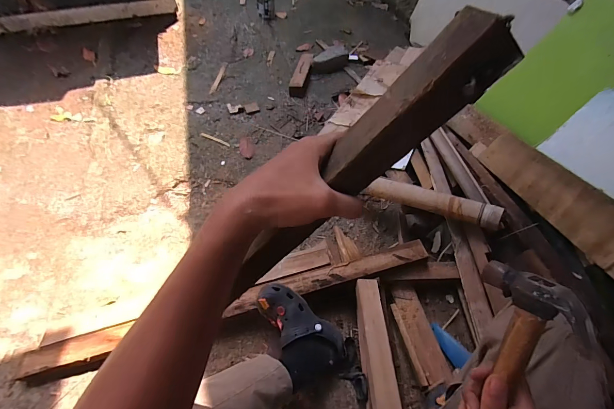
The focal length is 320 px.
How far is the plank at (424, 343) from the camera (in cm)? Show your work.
Edges: (394, 286), (439, 383)
Physical size ≈ 27.6 cm
Size in pixels = √((439 - 394)² + (383 - 286)²) = 107 px
Distance from the camera = focal length · physical size / size in pixels = 320 · 27.6 / 107 = 82.5 cm
